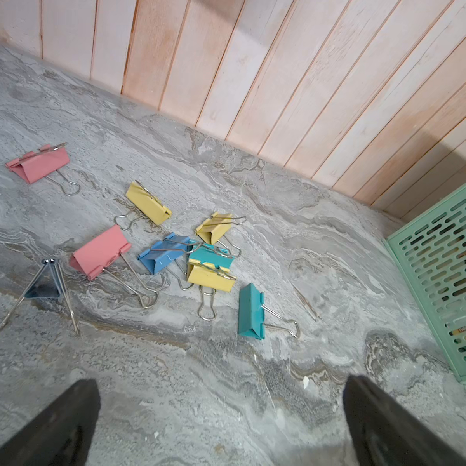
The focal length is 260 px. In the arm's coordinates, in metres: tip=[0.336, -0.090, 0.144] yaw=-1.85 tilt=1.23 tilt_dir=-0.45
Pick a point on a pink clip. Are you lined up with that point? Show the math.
Pink clip: at (109, 245)
Going straight down, the gripper lands at: (141, 434)
Gap right in the picture ≈ -0.059 m
Gap up in the picture ≈ 0.130 m
Picture right, in the arm's axes = (cos(yaw), sin(yaw)) = (cos(-1.85), sin(-1.85)) = (-0.276, -0.961)
Picture up, in the arm's axes = (-sin(yaw), cos(yaw)) = (0.961, -0.276)
Move = gap right × picture right + gap up × picture up = -0.059 × (-0.276, -0.961) + 0.130 × (0.961, -0.276) = (0.141, 0.021) m
Target = tip + move = (0.336, -0.090) + (0.141, 0.021) = (0.477, -0.069) m
Length of the move = √(0.141² + 0.021²) = 0.143 m
Lined up (within 0.02 m)? 0.143 ≥ 0.02, so no
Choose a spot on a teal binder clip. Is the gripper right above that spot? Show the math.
Teal binder clip: at (252, 306)
Going straight down, the gripper lands at: (141, 434)
Gap right in the picture ≈ 0.090 m
Gap up in the picture ≈ 0.104 m
Picture right, in the arm's axes = (cos(yaw), sin(yaw)) = (cos(-1.85), sin(-1.85)) = (-0.276, -0.961)
Picture up, in the arm's axes = (-sin(yaw), cos(yaw)) = (0.961, -0.276)
Move = gap right × picture right + gap up × picture up = 0.090 × (-0.276, -0.961) + 0.104 × (0.961, -0.276) = (0.075, -0.115) m
Target = tip + move = (0.336, -0.090) + (0.075, -0.115) = (0.411, -0.205) m
Length of the move = √(0.075² + (-0.115)²) = 0.137 m
Lined up (within 0.02 m)? 0.137 ≥ 0.02, so no
